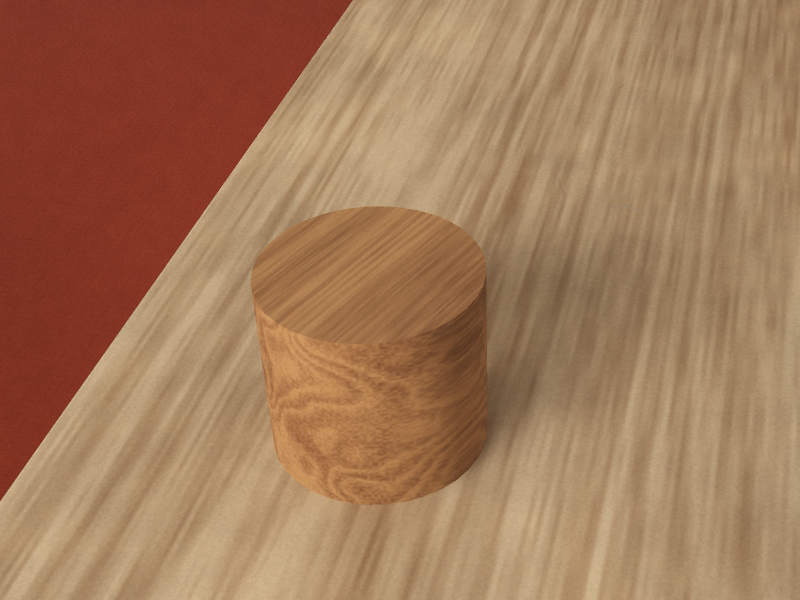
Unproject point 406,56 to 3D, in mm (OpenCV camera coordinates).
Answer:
(2, -87, 459)

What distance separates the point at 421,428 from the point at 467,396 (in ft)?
0.043

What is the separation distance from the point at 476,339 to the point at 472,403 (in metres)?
0.016

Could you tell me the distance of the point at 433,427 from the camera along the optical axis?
275 mm

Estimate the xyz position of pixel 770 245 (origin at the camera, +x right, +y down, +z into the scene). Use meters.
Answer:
(0.102, -0.015, 0.355)

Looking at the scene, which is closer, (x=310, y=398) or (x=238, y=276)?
(x=310, y=398)

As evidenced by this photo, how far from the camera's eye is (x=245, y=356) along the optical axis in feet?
1.074

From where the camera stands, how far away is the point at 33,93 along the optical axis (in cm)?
205.3

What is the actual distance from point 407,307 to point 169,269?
0.116m

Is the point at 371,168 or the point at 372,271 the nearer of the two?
the point at 372,271

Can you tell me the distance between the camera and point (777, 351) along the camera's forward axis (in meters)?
0.319

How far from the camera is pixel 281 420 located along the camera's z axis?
0.929ft

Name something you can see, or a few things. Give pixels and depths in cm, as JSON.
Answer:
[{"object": "cylinder", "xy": [374, 352], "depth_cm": 25.8}]

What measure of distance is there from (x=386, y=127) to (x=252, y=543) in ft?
0.592

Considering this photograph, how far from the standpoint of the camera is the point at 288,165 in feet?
1.319

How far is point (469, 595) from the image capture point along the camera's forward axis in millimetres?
262

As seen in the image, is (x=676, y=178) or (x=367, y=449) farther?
(x=676, y=178)

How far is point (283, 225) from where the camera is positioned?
375 mm
